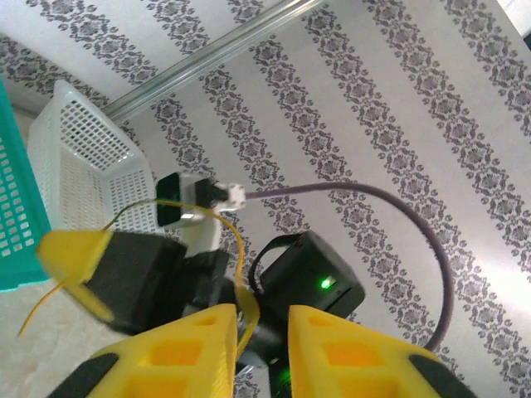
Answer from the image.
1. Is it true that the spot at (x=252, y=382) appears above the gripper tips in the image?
No.
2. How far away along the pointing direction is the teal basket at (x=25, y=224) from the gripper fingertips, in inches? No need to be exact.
Approx. 10 in.
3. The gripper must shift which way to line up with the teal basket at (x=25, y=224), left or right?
Left!
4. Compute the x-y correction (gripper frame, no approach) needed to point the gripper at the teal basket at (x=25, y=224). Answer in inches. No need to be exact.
11 in left; 4 in down.
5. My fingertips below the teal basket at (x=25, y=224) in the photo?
Yes.
